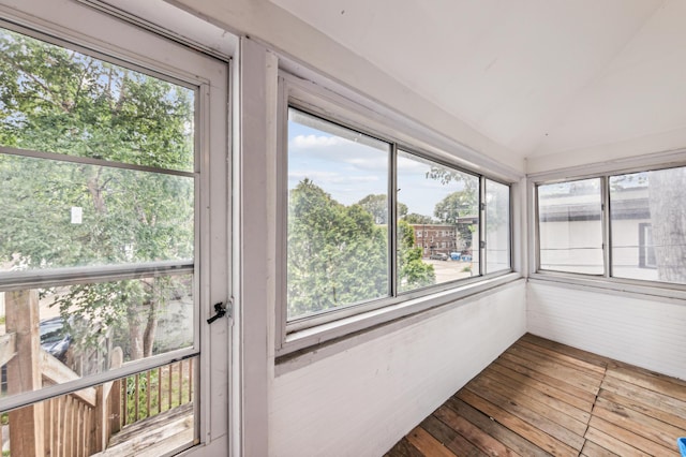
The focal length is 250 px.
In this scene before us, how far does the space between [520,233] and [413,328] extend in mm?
2391

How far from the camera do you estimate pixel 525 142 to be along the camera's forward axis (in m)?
2.76

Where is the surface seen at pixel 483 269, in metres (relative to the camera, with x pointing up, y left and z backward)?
(-0.44, -1.51, -2.66)

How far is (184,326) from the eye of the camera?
96cm

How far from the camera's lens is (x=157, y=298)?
91 cm

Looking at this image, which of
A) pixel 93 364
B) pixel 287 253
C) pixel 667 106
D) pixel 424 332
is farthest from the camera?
pixel 667 106

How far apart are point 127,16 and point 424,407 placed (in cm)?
250

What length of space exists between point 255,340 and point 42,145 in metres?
0.89

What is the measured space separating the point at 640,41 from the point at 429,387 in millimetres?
2927

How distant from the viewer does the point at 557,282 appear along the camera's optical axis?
2.93 m

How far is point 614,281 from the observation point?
8.57 ft

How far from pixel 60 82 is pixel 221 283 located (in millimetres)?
801

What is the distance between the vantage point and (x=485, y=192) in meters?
2.71

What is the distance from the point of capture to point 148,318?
89cm

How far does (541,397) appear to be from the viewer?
6.53ft

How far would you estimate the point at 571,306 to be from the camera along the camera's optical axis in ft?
9.32

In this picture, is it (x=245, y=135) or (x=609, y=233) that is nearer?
(x=245, y=135)

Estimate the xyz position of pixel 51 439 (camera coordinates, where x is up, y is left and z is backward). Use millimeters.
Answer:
(-626, 865, -739)

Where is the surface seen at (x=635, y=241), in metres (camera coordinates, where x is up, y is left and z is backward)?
(-0.14, -2.97, -2.53)

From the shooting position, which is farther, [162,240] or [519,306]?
[519,306]

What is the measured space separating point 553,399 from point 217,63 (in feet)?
10.2

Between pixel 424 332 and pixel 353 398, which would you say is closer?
pixel 353 398

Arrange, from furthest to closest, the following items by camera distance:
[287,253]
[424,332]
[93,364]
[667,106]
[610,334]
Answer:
[610,334], [667,106], [424,332], [287,253], [93,364]
